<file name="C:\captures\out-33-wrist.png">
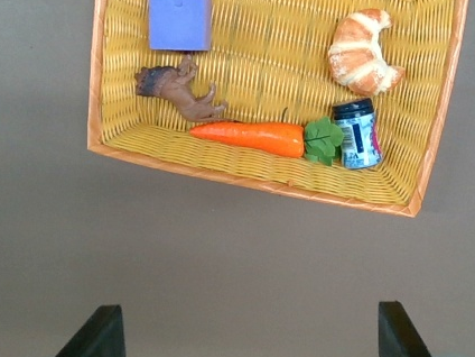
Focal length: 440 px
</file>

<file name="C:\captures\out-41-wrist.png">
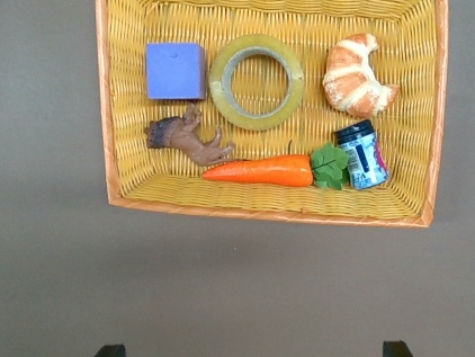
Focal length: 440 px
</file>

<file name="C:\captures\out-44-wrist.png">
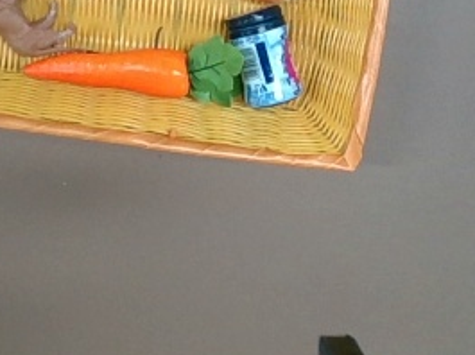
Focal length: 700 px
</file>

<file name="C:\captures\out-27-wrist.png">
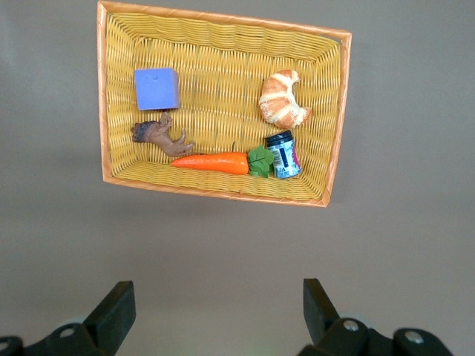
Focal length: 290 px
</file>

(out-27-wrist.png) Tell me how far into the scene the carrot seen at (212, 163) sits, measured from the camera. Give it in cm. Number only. 51.3
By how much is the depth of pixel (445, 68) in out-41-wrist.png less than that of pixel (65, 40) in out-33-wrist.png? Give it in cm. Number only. 8.1
